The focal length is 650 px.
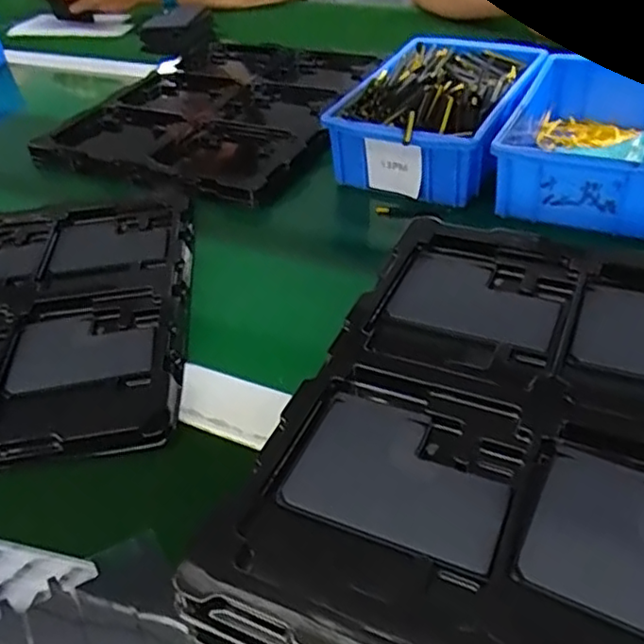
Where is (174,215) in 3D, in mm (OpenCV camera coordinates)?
(-125, -90, 550)

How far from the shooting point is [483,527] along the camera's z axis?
261 mm

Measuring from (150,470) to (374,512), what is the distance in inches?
6.03

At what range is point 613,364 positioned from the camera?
1.082 feet

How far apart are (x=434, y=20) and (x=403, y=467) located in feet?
3.112

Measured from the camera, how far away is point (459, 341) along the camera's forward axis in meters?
0.353

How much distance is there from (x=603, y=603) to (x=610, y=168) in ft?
1.064

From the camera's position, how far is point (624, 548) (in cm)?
25.0

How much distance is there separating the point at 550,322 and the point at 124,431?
241 mm

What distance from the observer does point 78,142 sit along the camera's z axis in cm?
71.1

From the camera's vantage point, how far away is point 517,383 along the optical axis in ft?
1.042

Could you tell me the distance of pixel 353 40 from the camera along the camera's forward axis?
1106 millimetres

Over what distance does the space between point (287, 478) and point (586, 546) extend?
124mm

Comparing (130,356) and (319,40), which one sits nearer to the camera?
(130,356)

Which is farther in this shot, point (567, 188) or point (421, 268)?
point (567, 188)

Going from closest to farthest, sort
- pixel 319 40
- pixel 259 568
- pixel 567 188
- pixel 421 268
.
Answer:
pixel 259 568
pixel 421 268
pixel 567 188
pixel 319 40

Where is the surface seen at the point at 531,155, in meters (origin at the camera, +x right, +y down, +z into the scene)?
(0.154, -0.123, 0.481)

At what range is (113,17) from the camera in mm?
1111

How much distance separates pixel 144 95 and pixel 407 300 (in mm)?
547

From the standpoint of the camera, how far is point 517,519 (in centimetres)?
26.1

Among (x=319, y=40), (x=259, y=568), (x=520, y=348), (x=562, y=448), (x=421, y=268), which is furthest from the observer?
(x=319, y=40)

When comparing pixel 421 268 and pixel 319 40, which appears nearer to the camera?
pixel 421 268

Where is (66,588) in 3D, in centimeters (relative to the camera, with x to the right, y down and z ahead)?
(-11.9, 12.4, 30.4)
